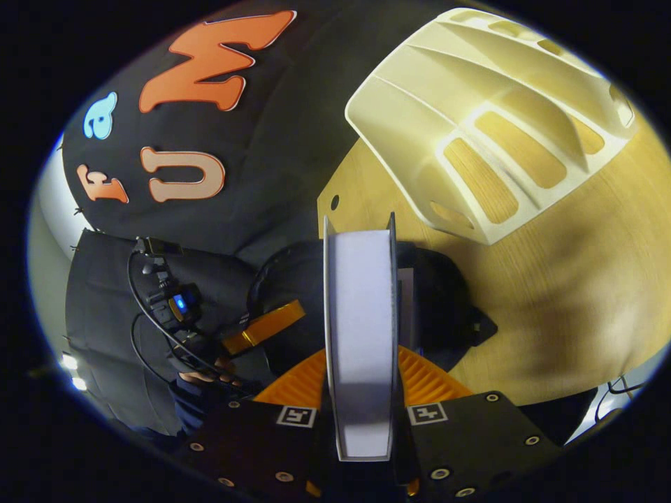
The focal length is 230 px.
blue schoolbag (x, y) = Not found
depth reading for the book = 11 centimeters
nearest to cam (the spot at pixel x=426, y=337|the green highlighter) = Not in frame
